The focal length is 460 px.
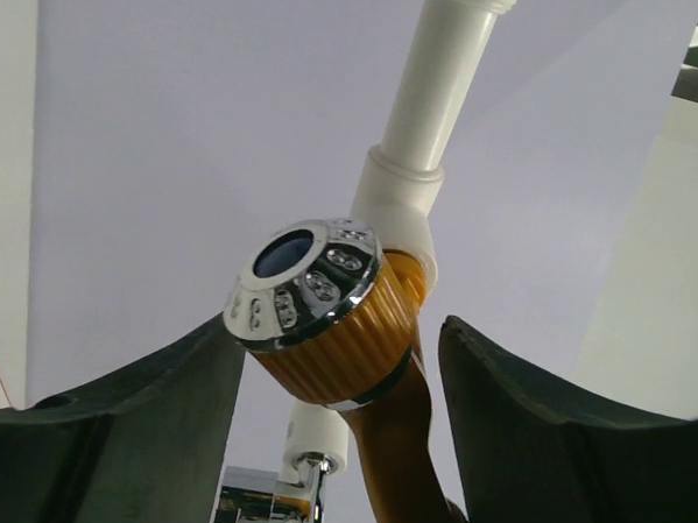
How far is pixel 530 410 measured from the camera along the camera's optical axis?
6.5 centimetres

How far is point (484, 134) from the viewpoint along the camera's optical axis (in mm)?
694

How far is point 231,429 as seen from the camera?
116 mm

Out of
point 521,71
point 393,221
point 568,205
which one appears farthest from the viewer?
point 568,205

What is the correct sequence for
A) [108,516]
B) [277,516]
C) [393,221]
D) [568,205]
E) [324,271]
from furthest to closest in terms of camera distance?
[568,205], [277,516], [393,221], [324,271], [108,516]

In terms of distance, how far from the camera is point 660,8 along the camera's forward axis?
2.234 feet

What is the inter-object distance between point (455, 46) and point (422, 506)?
13.9 centimetres

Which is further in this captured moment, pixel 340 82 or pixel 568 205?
pixel 568 205

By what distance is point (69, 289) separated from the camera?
674 mm

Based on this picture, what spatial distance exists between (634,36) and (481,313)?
48.8 cm

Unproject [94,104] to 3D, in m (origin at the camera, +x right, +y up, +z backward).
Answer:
(-0.344, 0.213, -0.609)

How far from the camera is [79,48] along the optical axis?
588mm

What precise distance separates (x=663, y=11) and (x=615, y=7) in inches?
3.15

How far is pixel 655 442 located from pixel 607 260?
85.9cm

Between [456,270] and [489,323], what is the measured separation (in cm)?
12.0

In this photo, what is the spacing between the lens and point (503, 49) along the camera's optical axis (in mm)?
662

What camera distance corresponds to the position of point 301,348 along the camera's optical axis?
0.097 metres

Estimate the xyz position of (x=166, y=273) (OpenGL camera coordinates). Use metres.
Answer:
(-0.277, -0.017, -0.688)

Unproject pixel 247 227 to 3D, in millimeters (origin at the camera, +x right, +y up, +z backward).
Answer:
(-152, 51, -686)

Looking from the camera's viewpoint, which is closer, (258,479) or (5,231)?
(258,479)

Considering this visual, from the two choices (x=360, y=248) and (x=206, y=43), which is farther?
(x=206, y=43)

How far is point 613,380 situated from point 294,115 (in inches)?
33.69

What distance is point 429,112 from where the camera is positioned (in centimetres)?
16.7
